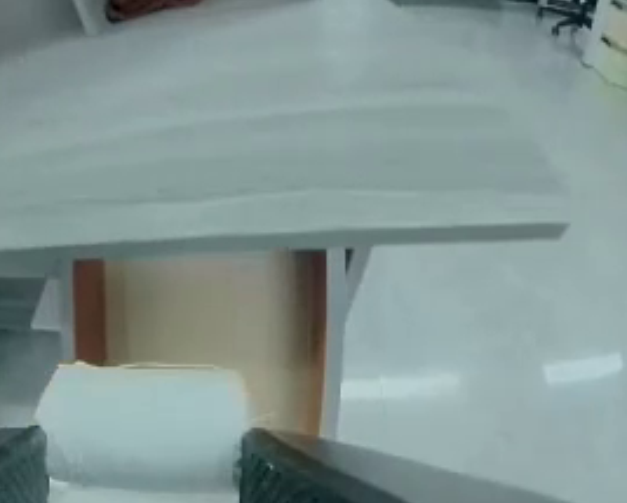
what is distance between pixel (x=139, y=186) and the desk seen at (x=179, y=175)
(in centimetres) approximately 2.1 centimetres
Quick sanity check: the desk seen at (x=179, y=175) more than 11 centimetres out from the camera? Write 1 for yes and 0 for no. 1
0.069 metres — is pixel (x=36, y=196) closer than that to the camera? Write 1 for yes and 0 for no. 0
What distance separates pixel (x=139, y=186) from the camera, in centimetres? approximately 15.8 centimetres
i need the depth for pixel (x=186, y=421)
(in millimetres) approximately 98 millimetres
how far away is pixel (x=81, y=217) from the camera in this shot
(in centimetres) approximately 14.7 centimetres
